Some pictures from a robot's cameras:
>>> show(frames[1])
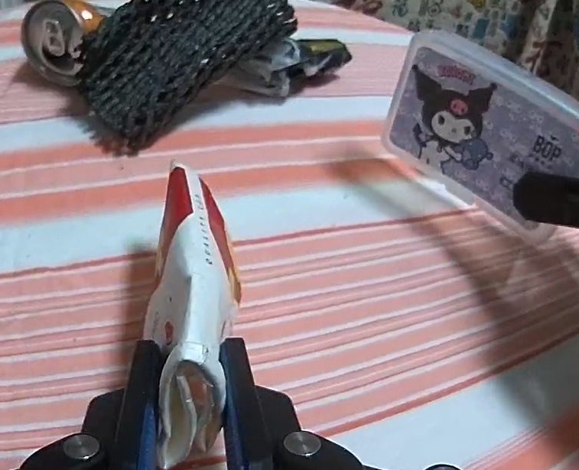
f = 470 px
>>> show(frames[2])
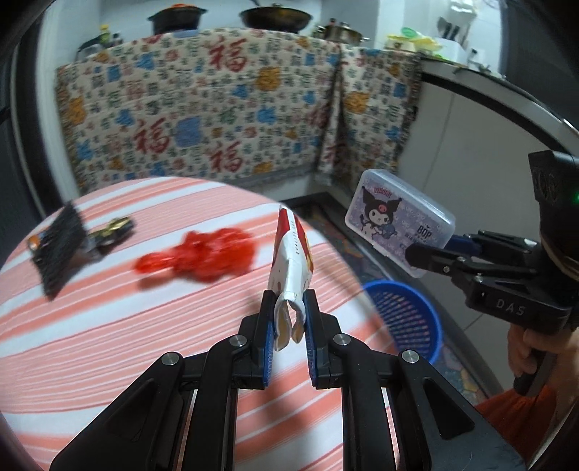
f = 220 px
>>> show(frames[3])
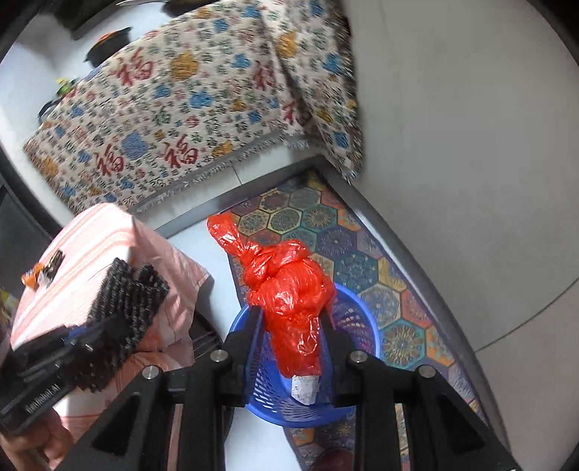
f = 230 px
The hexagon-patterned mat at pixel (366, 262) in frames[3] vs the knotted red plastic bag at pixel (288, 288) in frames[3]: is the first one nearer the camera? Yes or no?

no

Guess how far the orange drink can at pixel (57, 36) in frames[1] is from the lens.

220 mm

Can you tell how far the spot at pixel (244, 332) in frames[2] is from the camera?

84 mm

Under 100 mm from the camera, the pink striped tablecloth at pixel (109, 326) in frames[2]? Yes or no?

no

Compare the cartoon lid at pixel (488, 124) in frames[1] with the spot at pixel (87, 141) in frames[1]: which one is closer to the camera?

the cartoon lid at pixel (488, 124) in frames[1]

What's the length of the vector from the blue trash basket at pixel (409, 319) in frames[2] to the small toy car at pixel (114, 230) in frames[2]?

682 mm

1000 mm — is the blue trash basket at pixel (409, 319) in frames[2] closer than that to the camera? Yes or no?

yes

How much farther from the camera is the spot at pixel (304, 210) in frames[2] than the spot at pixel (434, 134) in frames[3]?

789 mm

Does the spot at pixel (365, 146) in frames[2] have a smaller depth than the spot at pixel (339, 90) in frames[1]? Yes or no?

no

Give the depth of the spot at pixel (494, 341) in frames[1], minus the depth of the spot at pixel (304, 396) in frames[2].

30 mm

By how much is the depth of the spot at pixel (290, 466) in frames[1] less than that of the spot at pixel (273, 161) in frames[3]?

797 mm

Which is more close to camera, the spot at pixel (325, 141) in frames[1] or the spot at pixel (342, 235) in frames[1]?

the spot at pixel (342, 235) in frames[1]

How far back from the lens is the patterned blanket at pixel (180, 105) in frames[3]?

587 mm

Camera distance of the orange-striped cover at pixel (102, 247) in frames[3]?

269 mm

